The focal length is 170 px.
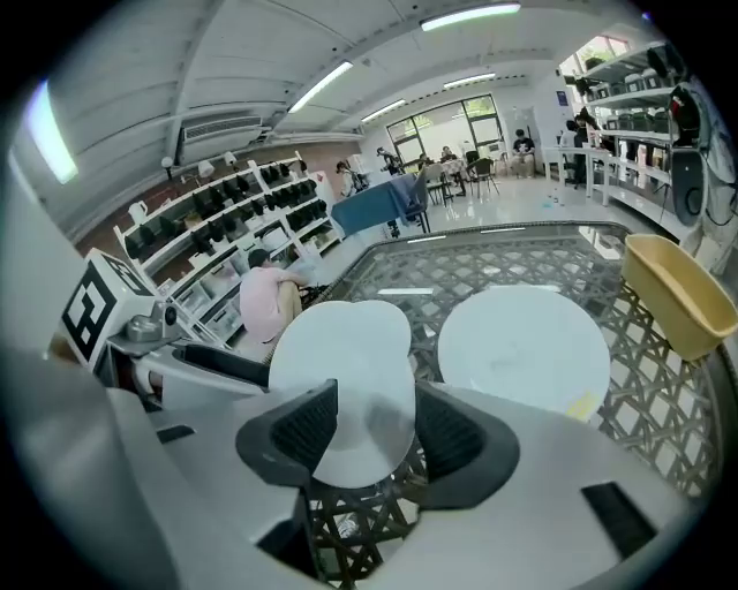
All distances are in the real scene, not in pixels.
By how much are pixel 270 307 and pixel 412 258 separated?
128.1 cm

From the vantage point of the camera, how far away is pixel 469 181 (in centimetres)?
339.7

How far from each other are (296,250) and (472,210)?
293.0cm

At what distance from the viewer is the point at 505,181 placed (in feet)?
9.999

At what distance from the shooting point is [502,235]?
0.926 ft

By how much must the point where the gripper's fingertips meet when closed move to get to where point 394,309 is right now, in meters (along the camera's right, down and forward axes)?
(0.034, -0.036, 0.105)

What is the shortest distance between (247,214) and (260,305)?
1580 millimetres

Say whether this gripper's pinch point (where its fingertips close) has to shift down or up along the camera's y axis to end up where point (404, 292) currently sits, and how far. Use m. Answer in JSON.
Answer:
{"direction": "up", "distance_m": 0.059}

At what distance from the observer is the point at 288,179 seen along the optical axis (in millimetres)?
2421

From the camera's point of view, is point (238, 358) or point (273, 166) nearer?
point (238, 358)

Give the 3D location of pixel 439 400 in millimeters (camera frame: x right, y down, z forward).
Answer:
(28, 44, 64)

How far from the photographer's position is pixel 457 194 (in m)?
3.243

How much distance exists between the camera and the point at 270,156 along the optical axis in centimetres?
259.0

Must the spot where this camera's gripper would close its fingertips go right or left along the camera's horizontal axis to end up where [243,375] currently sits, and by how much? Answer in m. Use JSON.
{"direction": "left", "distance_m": 0.127}

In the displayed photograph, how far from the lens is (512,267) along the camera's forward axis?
0.218 metres

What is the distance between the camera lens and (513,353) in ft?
0.446

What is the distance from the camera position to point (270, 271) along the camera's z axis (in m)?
1.287

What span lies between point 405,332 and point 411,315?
0.062 metres

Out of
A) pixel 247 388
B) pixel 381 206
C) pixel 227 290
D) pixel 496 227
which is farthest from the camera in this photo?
pixel 227 290

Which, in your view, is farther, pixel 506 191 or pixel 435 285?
pixel 506 191

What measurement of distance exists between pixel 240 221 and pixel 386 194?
76.96 inches

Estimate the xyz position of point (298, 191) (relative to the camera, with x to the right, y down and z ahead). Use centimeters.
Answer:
(-128.6, -179.3, 259.2)

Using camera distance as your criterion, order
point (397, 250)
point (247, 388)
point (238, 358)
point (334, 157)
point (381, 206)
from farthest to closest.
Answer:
point (334, 157) → point (381, 206) → point (397, 250) → point (238, 358) → point (247, 388)

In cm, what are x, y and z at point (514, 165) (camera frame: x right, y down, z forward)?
(366.2, -337.2, 307.4)

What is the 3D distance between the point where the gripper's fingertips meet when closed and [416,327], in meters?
0.126

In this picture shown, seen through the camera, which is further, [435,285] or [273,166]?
[273,166]

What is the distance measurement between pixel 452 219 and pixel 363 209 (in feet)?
5.303
